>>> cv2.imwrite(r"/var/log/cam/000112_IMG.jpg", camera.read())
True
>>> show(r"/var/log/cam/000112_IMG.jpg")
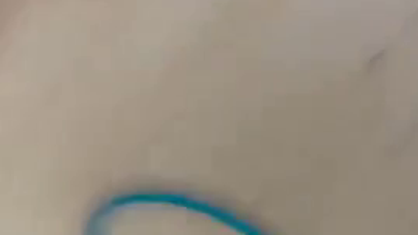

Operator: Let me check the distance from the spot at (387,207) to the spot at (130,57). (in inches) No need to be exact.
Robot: 3
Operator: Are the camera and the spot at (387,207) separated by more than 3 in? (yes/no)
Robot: Yes
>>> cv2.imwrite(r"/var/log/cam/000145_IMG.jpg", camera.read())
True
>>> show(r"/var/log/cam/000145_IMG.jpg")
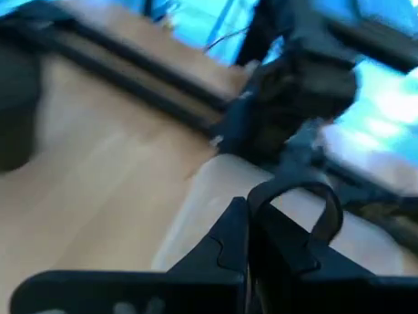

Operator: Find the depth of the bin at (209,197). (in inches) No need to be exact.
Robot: 13
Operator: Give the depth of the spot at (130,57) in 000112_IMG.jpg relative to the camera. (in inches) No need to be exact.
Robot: 5
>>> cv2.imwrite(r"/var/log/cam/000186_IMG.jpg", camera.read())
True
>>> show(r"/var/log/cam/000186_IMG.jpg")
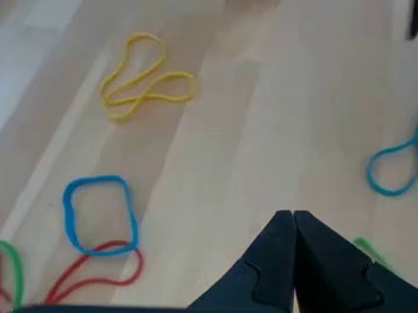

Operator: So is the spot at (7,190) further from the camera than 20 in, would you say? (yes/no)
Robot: No
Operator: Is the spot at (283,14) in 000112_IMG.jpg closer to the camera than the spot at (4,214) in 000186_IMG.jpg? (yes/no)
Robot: Yes
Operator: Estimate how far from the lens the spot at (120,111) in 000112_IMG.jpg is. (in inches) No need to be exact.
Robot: 5
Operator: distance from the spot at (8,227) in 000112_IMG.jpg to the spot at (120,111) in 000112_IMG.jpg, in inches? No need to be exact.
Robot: 2
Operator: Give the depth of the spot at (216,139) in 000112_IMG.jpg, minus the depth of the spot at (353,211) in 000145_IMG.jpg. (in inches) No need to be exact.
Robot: -9
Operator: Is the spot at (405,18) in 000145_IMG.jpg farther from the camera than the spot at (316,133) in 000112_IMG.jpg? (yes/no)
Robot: Yes
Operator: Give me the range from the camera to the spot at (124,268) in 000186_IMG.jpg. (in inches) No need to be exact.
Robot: 9
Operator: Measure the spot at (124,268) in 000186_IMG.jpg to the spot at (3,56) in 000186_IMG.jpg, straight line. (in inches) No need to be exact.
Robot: 9
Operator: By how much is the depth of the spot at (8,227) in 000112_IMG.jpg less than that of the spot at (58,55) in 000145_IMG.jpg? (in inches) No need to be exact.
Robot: 10
